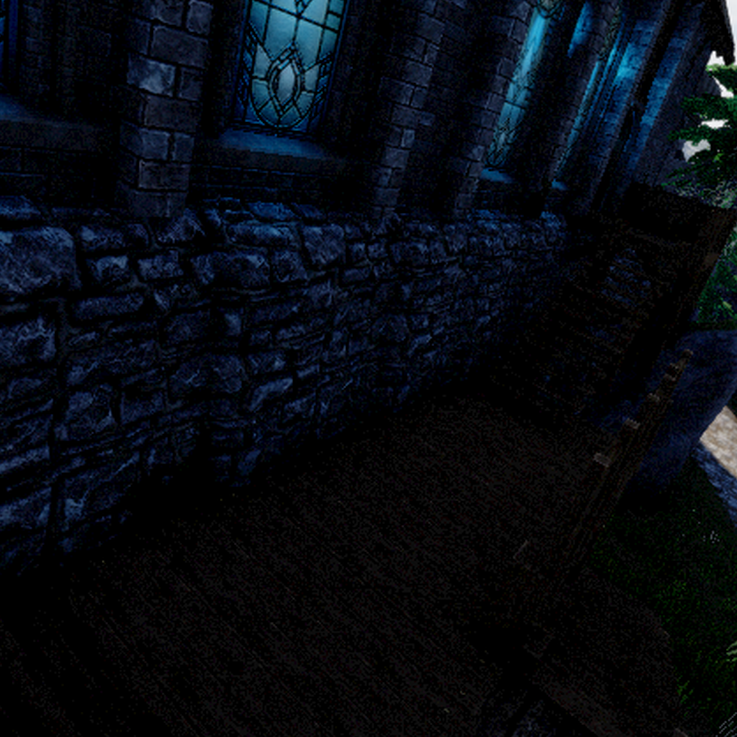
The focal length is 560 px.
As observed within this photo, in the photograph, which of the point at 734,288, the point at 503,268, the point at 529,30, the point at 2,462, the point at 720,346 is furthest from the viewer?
the point at 734,288

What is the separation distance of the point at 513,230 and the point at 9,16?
8113 mm

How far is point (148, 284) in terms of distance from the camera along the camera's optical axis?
491cm

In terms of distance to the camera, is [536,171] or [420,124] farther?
[536,171]

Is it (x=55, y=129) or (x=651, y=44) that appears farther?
(x=651, y=44)

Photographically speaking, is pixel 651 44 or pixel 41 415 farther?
pixel 651 44

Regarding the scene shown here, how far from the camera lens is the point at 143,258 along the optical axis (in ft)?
15.9

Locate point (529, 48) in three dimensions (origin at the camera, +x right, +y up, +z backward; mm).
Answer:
(2648, 5247, -8593)

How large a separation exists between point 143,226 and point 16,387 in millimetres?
1566

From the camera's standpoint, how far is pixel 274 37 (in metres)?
5.22

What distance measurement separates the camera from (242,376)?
238 inches

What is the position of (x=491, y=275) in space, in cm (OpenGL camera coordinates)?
(219, 166, -968)

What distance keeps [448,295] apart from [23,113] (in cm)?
610

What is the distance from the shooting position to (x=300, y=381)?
679 centimetres

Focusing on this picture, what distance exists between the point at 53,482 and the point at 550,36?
951 cm

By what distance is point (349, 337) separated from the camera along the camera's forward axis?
7373 mm

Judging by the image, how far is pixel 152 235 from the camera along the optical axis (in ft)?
16.2

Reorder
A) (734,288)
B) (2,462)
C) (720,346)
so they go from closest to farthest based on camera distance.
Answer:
(2,462) → (720,346) → (734,288)

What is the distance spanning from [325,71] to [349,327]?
118 inches

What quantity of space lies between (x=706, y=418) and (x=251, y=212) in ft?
53.7

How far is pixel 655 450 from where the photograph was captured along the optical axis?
16669 mm

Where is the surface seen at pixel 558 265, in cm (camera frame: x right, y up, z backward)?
(445, 243, -1261)

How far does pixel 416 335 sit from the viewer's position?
8500 millimetres
